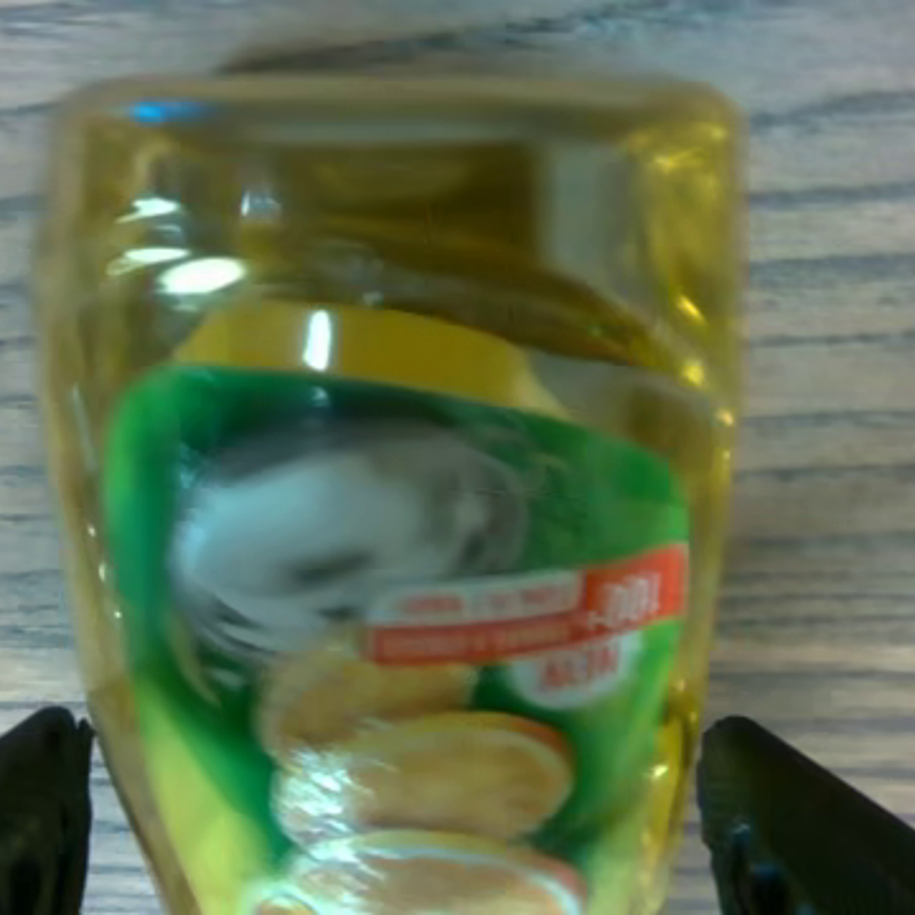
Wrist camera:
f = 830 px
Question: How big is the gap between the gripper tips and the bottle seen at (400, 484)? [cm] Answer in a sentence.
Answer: It's 3.8 cm.

